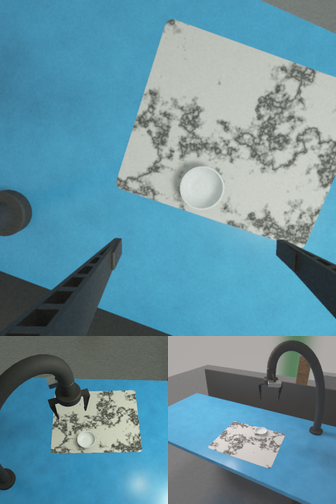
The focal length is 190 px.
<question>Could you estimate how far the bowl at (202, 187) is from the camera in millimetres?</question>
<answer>About 370 millimetres.</answer>
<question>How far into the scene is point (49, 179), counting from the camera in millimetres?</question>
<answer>375 millimetres from the camera.</answer>
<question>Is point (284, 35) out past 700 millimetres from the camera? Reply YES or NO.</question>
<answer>NO</answer>
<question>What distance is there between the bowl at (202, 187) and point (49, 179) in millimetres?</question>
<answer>Approximately 306 millimetres.</answer>
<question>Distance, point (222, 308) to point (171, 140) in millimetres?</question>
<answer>Around 376 millimetres.</answer>
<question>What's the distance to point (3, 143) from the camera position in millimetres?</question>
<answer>Maybe 368 millimetres.</answer>
